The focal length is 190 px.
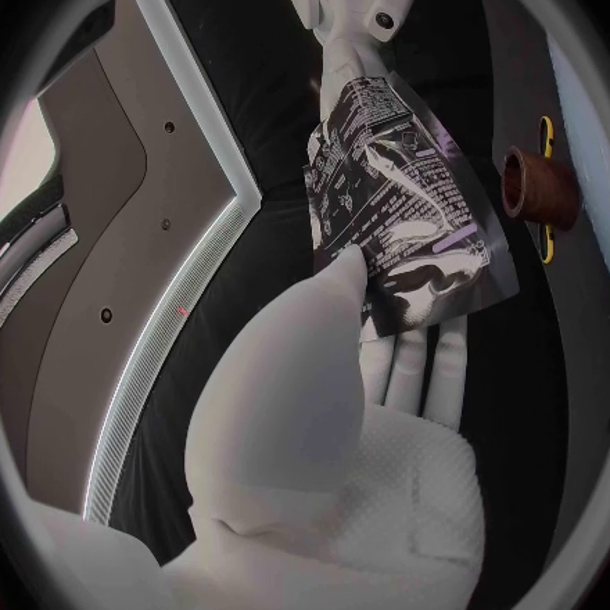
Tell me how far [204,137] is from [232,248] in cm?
73.7

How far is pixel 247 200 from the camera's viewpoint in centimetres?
149.1

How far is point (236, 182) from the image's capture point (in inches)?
54.11

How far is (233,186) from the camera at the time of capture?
4.470 ft

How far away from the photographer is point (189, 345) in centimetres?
105.4

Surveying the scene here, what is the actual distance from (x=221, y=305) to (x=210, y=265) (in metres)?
0.367

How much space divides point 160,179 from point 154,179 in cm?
3.9

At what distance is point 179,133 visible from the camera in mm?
917

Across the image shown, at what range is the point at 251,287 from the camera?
104.5 cm

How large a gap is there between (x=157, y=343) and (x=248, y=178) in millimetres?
1272

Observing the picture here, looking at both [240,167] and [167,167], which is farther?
[240,167]

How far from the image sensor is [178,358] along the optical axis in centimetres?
104.9

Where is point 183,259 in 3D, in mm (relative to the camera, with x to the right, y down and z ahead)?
(-860, -255, 1156)

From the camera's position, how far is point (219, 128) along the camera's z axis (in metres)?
1.130

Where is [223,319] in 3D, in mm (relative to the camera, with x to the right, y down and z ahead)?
(-467, 67, 1022)
